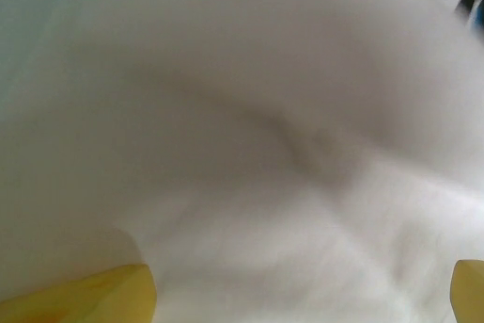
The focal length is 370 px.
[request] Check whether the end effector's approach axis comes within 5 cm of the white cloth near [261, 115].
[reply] Yep.
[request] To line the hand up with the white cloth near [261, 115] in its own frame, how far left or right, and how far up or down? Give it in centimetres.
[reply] To center the white cloth near [261, 115] on the tool axis, the gripper moves 1.3 cm to the left and 2.9 cm up.
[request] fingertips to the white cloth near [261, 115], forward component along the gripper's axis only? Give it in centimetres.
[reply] For the fingertips to be even with the white cloth near [261, 115], the arm must advance 4.0 cm.
